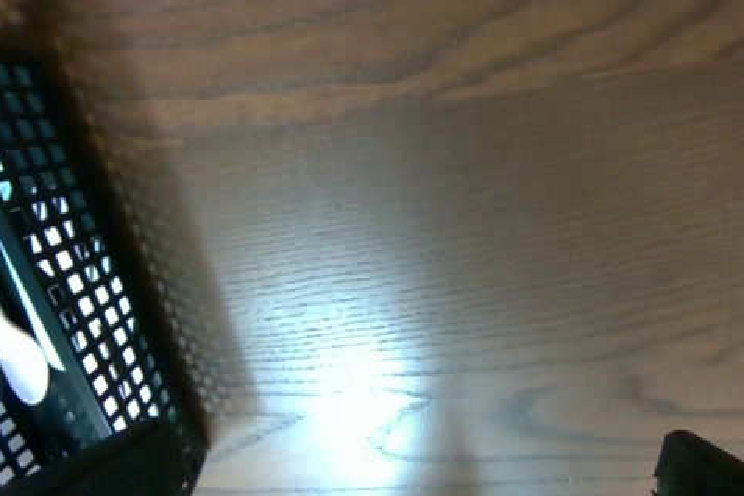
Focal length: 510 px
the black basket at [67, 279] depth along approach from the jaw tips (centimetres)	14
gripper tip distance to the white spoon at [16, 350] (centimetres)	32
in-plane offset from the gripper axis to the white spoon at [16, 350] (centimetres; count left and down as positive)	+24, +9
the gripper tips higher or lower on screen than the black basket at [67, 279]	lower
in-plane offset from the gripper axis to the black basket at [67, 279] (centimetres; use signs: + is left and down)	+17, +3
